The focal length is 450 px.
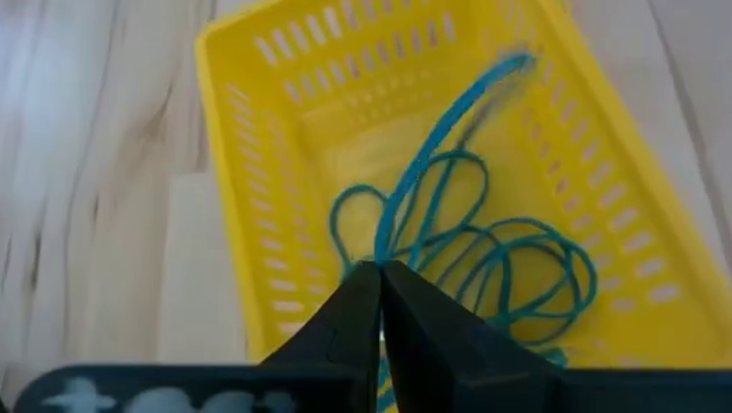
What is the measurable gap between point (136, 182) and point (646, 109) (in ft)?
0.751

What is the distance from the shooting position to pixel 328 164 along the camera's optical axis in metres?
0.195

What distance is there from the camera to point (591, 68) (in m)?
0.121

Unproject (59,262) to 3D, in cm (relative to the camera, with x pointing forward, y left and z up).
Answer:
(22.1, 15.7, -2.8)

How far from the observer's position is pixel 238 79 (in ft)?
0.553

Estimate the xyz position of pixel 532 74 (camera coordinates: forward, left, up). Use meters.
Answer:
(0.151, -0.055, 0.044)

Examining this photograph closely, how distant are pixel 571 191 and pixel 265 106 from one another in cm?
11.9

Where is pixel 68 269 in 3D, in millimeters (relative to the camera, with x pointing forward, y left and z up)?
(218, 150, -32)

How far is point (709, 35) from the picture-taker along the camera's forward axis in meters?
0.174

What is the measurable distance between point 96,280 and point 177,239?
4.7 centimetres

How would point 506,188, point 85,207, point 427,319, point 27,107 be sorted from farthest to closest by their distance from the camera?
point 27,107 → point 85,207 → point 506,188 → point 427,319

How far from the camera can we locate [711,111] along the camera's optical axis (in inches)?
6.55

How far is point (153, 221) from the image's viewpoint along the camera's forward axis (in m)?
0.213

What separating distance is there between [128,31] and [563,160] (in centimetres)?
24.8

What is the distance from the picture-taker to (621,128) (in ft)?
0.376

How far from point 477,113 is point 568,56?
0.197ft

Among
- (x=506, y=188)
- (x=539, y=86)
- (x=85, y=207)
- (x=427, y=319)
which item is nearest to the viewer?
(x=427, y=319)

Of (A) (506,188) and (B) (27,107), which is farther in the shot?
(B) (27,107)

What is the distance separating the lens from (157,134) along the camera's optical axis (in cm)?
22.9

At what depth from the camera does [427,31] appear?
183mm

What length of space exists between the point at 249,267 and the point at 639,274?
0.108 metres

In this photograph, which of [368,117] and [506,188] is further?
[368,117]

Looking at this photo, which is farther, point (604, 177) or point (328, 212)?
point (328, 212)
